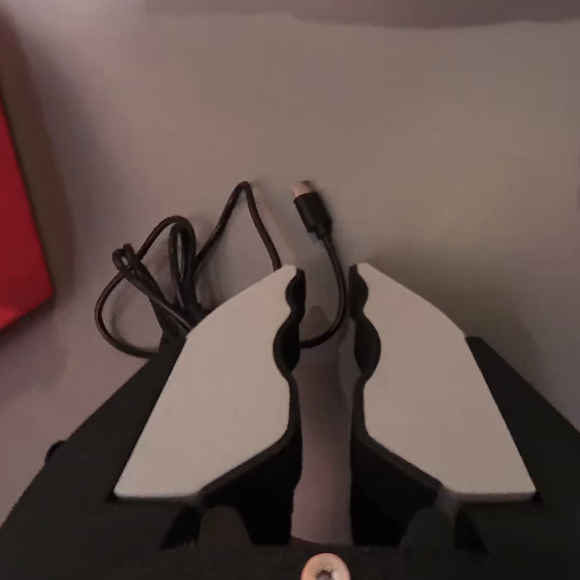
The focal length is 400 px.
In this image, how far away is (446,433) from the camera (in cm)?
6.8

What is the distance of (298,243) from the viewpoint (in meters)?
0.17

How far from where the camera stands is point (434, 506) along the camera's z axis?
60mm

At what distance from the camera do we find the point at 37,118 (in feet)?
0.84

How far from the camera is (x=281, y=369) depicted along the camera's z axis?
0.290ft

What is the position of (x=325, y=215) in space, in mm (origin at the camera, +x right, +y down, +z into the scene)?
(16, -29, 162)

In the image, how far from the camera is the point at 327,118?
176 mm

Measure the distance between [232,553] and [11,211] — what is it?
0.23 meters

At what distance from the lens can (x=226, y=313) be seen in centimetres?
10.4

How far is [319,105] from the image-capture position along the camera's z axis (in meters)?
0.18

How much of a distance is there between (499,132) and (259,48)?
12.1 centimetres

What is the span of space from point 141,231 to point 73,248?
44 mm

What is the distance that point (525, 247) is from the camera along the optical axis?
0.13 metres

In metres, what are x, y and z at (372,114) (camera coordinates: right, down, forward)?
(0.036, -0.073, 0.167)

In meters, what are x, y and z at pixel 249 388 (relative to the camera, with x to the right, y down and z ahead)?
(-0.007, 0.020, 0.081)

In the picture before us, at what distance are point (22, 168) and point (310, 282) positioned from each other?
19.5cm
